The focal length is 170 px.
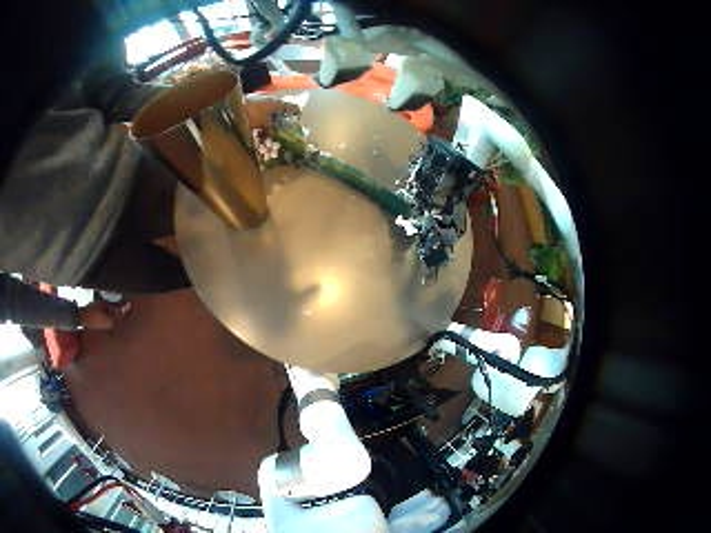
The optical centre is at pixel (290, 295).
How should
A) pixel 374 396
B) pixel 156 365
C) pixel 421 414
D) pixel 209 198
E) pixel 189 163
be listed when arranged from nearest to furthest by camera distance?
pixel 189 163, pixel 209 198, pixel 421 414, pixel 374 396, pixel 156 365

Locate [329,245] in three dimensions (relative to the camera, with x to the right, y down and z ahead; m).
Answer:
(0.090, -0.108, 0.342)

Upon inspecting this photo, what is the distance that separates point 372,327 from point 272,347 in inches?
9.25

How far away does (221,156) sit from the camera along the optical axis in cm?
12.6

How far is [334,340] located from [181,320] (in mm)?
1204

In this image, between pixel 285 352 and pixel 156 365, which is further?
pixel 156 365

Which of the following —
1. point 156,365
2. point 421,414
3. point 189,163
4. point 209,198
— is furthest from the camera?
point 156,365

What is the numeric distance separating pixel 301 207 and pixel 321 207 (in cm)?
4.4

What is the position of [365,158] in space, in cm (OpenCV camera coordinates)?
(19.7, -34.9, 32.0)

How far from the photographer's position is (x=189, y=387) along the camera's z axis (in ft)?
3.741

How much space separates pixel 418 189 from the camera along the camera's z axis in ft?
0.707

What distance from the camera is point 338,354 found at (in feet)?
1.191

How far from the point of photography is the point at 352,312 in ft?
1.165

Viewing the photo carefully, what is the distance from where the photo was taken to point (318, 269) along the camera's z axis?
34.6cm

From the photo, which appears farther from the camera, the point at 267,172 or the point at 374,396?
the point at 374,396

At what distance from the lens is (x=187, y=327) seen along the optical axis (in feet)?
3.717

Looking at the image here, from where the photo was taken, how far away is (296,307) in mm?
352

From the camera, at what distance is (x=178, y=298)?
112.8cm

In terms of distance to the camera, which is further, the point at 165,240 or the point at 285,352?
the point at 165,240

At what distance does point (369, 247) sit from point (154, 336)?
1578mm

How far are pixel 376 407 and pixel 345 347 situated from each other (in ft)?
0.981

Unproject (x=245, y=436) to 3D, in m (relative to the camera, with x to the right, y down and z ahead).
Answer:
(-0.374, 1.241, 1.155)

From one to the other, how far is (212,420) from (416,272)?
1.712 m
